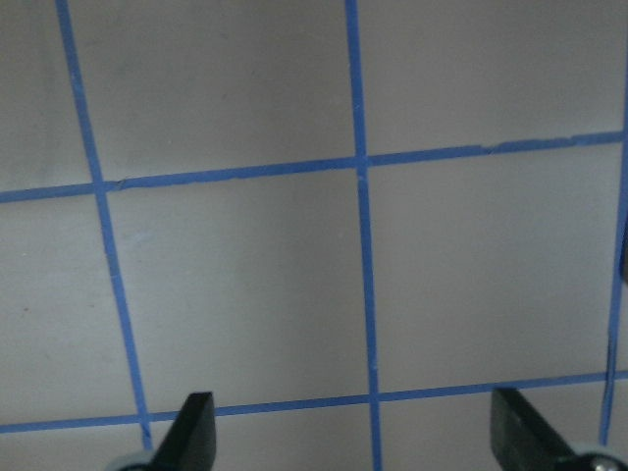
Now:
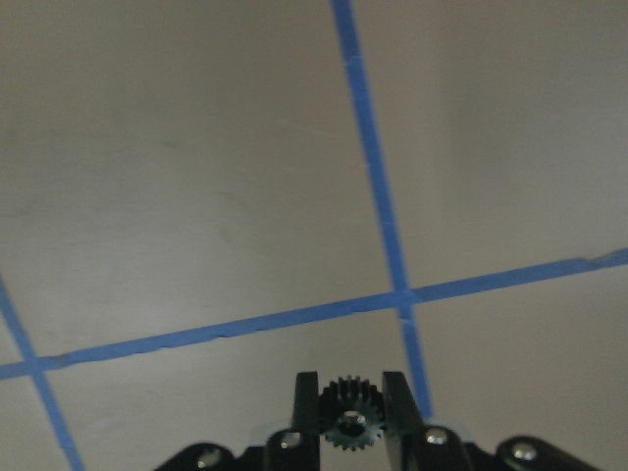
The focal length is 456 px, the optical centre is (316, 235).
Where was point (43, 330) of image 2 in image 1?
[111, 159]
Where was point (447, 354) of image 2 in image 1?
[388, 206]
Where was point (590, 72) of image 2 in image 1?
[491, 19]
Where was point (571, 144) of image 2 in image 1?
[477, 66]
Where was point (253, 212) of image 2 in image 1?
[269, 88]
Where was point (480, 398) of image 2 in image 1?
[408, 241]
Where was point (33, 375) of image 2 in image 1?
[97, 194]
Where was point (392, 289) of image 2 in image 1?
[355, 154]
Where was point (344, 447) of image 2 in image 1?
on the gripper
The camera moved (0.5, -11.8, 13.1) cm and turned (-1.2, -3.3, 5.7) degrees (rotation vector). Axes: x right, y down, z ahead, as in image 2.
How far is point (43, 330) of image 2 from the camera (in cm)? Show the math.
Same point in image 1: (111, 159)
Lens distortion: small
Corrected for the turn = (111, 159) rotated by (1.2, 3.3, -5.7) degrees = (134, 170)
Parallax in y = 170 - 330 = -160 px
Pixels from centre = 170 - 235 = -65 px
Depth = (focal length × move down - pixels from centre × move ahead) / parallax = (456 × (-11.8) - (-65) × 13.1) / (-160) = (-5380.8 - (-851.5)) / (-160) = -4529.3 / (-160) = 28.3 cm
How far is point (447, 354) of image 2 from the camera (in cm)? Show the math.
Same point in image 1: (388, 206)
Lens distortion: small
Corrected for the turn = (388, 206) rotated by (1.2, 3.3, -5.7) degrees = (412, 188)
Parallax in y = 188 - 354 = -166 px
Pixels from centre = 188 - 235 = -47 px
Depth = (focal length × move down - pixels from centre × move ahead) / parallax = (456 × (-11.8) - (-47) × 13.1) / (-166) = (-5380.8 - (-615.7)) / (-166) = -4765.1 / (-166) = 28.7 cm
